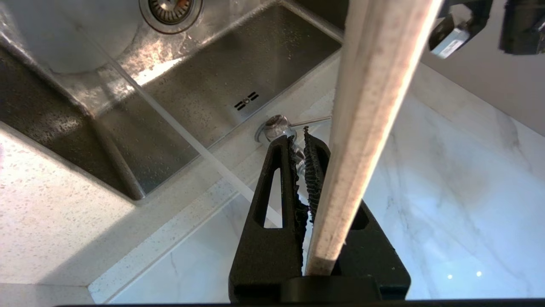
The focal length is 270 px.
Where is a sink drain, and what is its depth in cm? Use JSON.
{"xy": [171, 15], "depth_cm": 48.0}
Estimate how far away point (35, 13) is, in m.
0.355
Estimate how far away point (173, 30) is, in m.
0.500
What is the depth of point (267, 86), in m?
0.520
